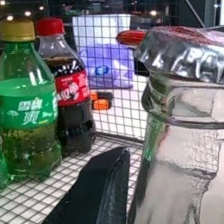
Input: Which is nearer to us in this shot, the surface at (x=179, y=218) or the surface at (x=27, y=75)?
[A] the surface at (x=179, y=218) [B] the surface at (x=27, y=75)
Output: A
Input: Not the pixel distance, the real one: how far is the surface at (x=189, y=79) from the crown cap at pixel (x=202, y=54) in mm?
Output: 7 mm.
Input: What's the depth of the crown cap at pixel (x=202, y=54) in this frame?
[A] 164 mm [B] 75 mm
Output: B
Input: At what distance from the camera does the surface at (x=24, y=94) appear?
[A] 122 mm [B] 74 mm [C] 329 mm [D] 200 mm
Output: C
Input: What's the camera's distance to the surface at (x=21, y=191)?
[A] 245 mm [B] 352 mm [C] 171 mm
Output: B
